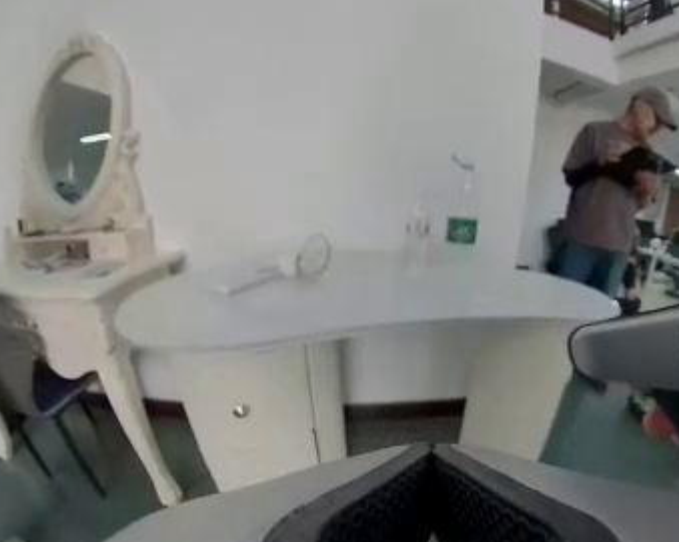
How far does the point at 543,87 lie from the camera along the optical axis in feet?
8.202

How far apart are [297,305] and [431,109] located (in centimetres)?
74.4

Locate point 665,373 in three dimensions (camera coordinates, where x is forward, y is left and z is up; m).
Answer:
(0.067, -0.121, -0.038)

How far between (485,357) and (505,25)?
109.2 centimetres

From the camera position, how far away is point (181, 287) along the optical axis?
0.691 metres

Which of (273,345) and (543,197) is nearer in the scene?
(273,345)

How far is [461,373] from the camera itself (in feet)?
3.752

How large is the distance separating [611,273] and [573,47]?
86.00 inches

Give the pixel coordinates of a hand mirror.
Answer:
(317,257)

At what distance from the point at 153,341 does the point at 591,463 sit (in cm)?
146.2

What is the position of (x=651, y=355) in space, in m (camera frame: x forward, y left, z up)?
(0.074, -0.119, -0.031)

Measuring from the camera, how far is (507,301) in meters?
0.578

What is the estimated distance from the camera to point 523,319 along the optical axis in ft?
1.619

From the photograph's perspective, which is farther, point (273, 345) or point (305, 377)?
point (305, 377)

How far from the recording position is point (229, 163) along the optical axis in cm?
96.3

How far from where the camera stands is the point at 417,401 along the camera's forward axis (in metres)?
1.191

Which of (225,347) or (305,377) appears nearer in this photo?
(225,347)

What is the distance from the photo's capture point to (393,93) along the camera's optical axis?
87.3cm
